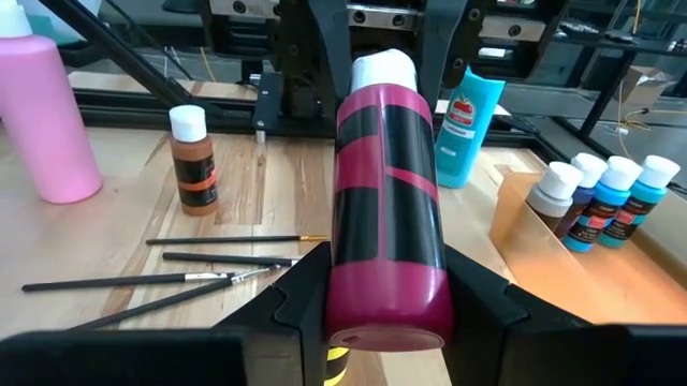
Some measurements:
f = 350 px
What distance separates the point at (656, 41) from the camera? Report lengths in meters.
2.270

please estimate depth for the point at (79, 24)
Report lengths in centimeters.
36.5

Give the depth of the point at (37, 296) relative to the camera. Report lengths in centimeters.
24.2

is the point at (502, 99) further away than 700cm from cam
No

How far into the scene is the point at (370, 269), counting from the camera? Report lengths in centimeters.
7.7

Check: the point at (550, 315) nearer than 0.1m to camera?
Yes

